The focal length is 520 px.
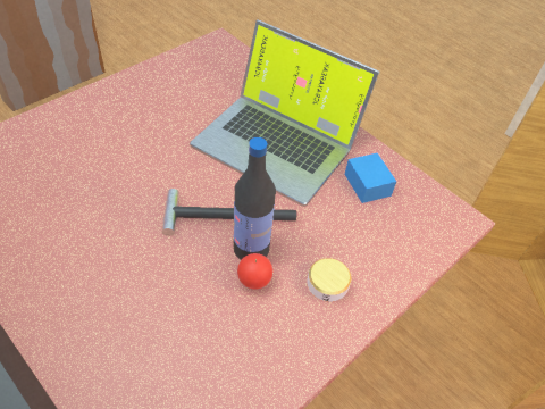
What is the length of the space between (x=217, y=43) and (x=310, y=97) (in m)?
0.43

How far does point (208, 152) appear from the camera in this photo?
124.9 centimetres

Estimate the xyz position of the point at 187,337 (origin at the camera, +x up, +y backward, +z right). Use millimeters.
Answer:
(-247, -956, -156)

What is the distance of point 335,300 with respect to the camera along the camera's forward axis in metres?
1.02

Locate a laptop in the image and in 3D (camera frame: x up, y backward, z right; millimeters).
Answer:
(292, 113), at (232, -1330, 51)

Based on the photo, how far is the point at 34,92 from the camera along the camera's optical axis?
8.172 feet

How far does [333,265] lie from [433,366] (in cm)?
98.6

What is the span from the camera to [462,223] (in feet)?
3.87

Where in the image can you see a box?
[370,177]

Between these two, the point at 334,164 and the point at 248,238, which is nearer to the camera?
the point at 248,238

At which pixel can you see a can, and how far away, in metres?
(328, 280), 1.016 metres

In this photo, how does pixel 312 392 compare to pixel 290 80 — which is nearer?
pixel 312 392

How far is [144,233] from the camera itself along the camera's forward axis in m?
1.10

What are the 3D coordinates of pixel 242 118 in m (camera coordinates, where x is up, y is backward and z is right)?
(0.218, -1.334, -0.076)

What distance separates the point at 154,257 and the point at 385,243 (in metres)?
0.49

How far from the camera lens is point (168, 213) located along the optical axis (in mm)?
1106

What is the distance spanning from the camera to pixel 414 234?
3.768ft

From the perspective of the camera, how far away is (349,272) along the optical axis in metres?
1.03

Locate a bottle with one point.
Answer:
(253, 205)

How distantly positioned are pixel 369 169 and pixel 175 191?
17.36 inches

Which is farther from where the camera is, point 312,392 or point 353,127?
point 353,127
